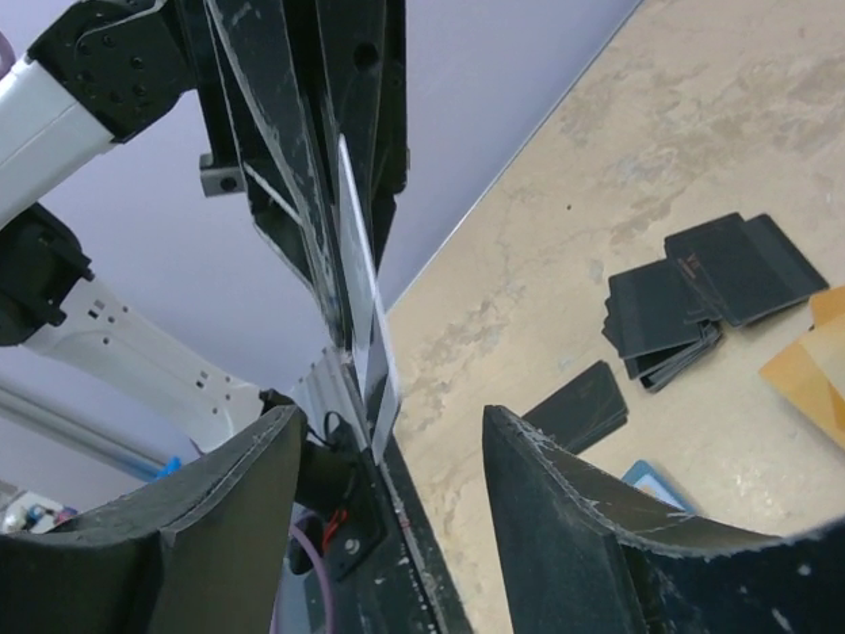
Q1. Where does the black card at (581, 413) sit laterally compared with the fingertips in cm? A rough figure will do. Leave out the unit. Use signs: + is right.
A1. 14

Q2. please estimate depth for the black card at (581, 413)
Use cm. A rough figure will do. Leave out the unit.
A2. 44

